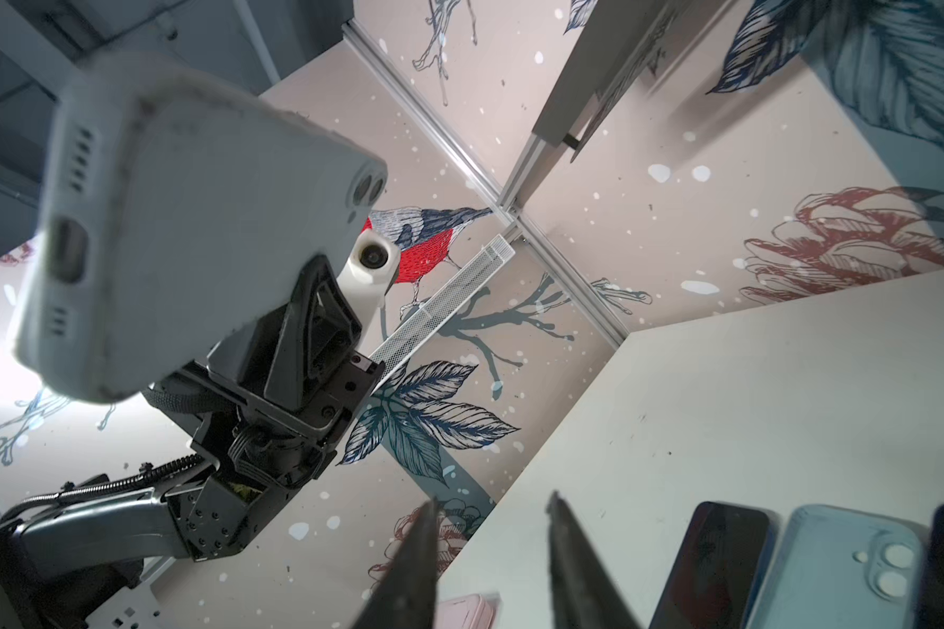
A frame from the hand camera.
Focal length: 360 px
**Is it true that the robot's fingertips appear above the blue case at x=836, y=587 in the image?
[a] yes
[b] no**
a

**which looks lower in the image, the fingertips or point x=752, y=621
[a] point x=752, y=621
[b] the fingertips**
a

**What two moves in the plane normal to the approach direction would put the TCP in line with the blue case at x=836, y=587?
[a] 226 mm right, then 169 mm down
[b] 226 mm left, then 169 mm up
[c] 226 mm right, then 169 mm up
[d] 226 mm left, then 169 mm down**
a

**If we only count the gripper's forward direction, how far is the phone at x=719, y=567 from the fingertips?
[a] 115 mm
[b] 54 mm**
a

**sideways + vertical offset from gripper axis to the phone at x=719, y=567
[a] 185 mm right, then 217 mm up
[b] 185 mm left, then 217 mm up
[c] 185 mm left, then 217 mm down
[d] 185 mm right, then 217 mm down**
d

